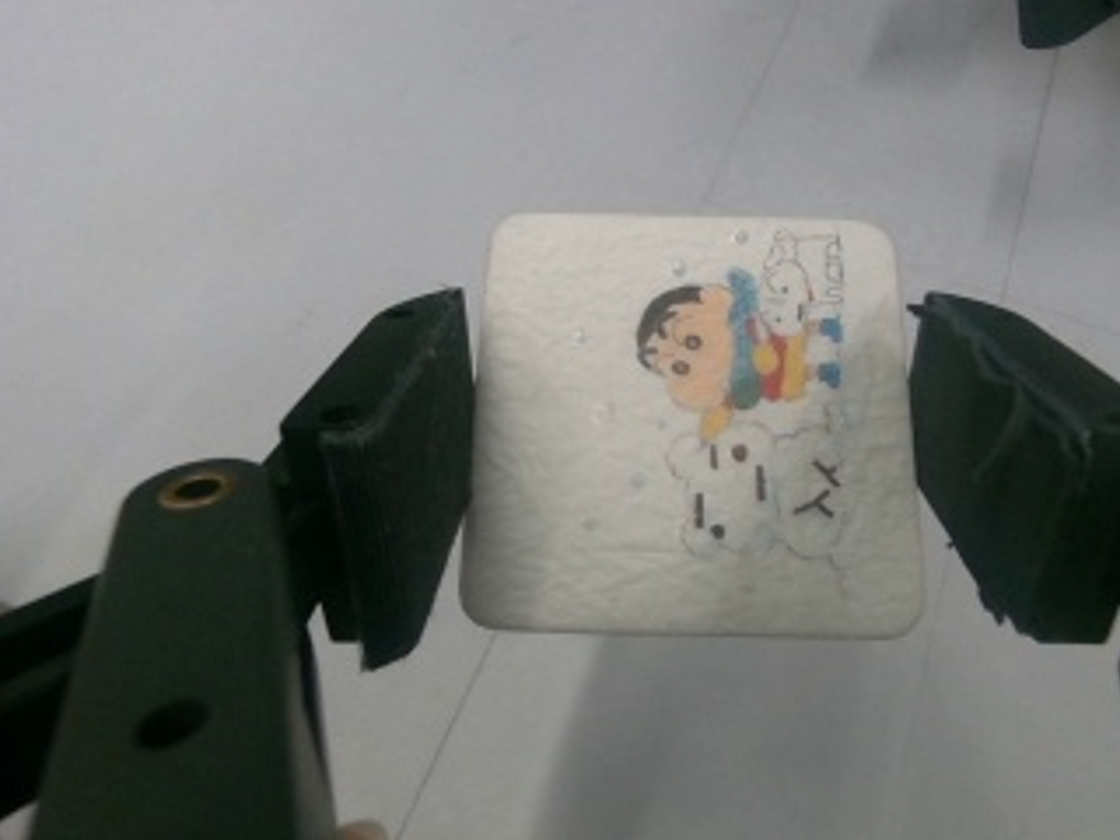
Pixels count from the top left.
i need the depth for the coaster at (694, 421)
9.1 cm
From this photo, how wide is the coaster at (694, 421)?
5.3 cm
